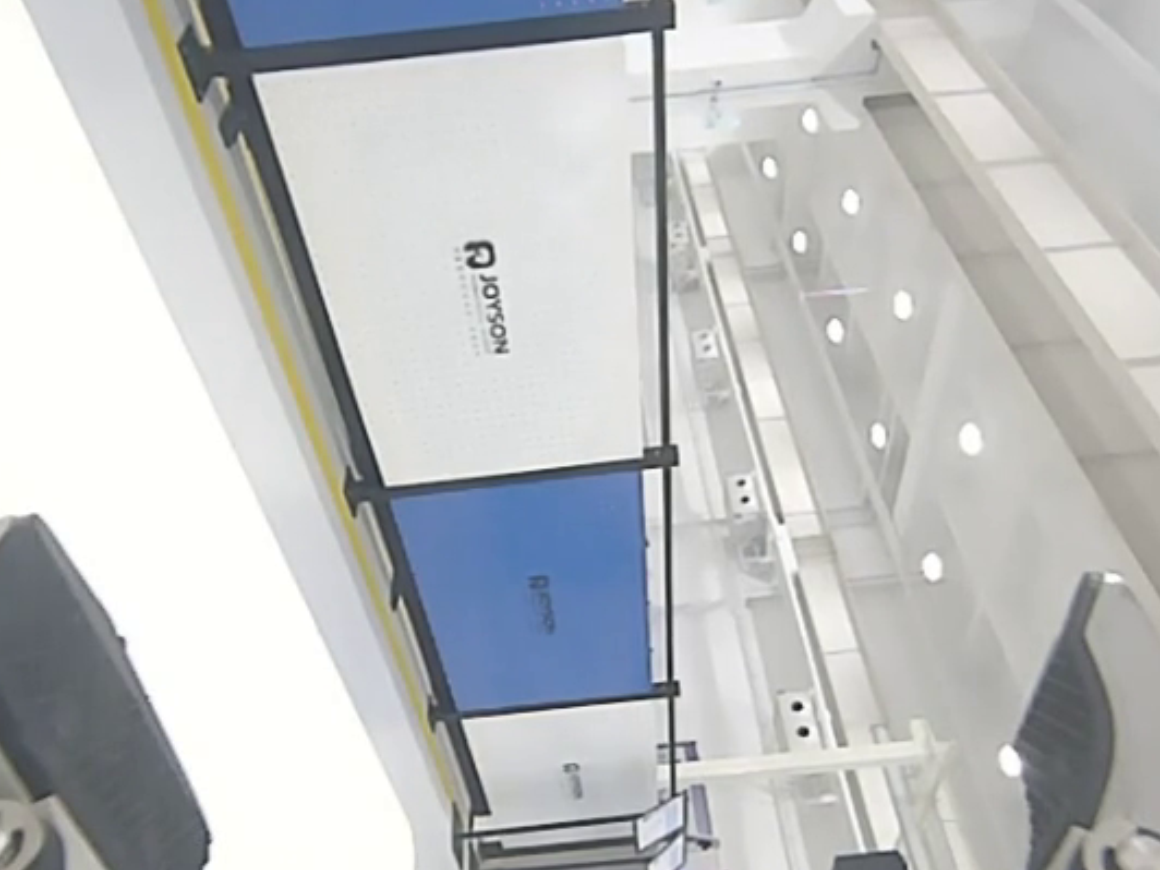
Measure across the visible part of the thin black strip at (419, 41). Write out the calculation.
Actual size: about 99.0 cm
Opposite edges: (214, 65), (673, 12)
Size in the image = sqrt((673 - 214)^2 + (65 - 12)^2) = 462 px
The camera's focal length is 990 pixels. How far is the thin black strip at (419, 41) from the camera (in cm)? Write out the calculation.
Distance from the camera = focal length * actual size / size in the image = 990 * 99.0 / 462 = 212.1 cm
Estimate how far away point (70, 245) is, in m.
0.415
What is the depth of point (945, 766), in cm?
545.7
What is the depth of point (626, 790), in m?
4.417
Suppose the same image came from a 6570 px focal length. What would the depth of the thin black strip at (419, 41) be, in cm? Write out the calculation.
Distance from the camera = focal length * actual size / size in the image = 6570 * 99.0 / 462 = 1407.9 cm
